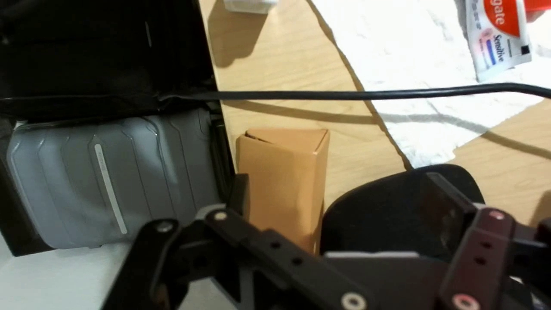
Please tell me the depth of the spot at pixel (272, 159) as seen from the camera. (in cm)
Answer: 21.1 centimeters
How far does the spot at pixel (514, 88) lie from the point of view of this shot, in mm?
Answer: 202 millimeters
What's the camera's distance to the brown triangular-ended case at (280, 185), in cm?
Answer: 21.1 centimeters
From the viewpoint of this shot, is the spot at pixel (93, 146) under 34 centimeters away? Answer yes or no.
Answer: no
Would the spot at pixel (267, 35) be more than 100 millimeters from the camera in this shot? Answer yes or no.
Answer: yes
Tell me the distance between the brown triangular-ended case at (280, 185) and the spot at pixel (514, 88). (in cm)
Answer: 16.3 centimeters
